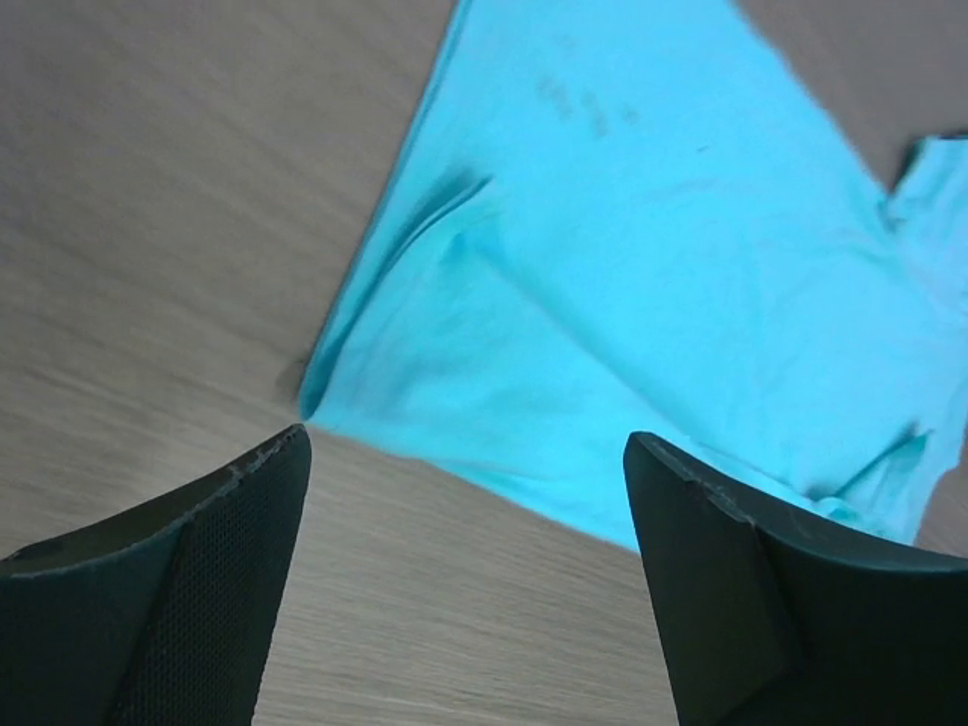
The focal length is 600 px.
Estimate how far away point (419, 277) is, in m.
0.26
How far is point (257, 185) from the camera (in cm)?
22.7
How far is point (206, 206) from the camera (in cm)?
21.9
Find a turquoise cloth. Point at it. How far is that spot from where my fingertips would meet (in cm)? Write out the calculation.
Where the fingertips would meet: at (472, 439), depth ~ 14.9 cm
Turquoise cloth: at (626, 238), depth ~ 32.5 cm
Ahead = object depth - fingertip depth = 32.5 - 14.9 = 17.6 cm
Right of the fingertips ~ 8.1 cm
Down from the fingertips ~ -8.8 cm
Total distance = sqrt(ahead**2 + right**2 + down**2) = sqrt(17.6**2 + 8.1**2 + (-8.8)**2) = 21.3 cm
